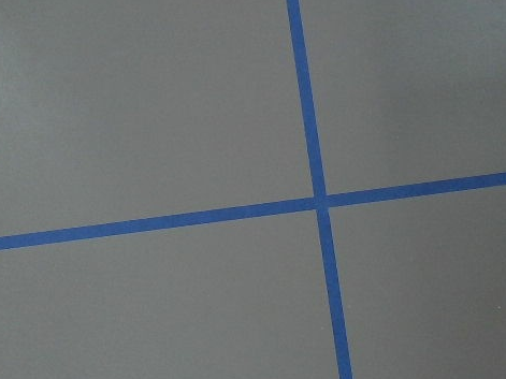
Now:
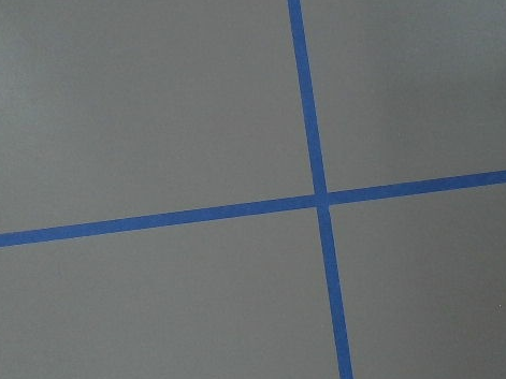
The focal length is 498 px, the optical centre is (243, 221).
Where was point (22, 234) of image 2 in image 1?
[22, 237]
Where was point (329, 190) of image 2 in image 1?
[328, 192]
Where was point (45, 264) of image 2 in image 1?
[46, 267]
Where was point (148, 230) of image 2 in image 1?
[149, 232]
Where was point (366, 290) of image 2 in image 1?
[366, 292]
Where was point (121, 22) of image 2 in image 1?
[121, 25]
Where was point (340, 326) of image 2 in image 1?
[339, 328]
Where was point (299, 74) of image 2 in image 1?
[298, 77]
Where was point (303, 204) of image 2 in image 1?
[303, 206]
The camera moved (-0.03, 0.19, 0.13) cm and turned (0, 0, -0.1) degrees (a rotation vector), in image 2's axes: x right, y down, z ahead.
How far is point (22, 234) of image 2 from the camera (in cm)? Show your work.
Same point in image 1: (22, 237)
Lens distortion: small
With the camera's turn undone = (22, 237) rotated by (0, 0, 0.1) degrees = (22, 237)
Disparity in y = 237 − 234 = 3 px, too small to triangulate
Depth by eye ≈ 39.6 cm
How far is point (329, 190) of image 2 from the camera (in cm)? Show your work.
Same point in image 1: (328, 192)
Lens distortion: small
With the camera's turn undone = (328, 192) rotated by (0, 0, 0.1) degrees = (328, 192)
Disparity in y = 192 − 190 = 2 px, too small to triangulate
Depth by eye ≈ 39.5 cm
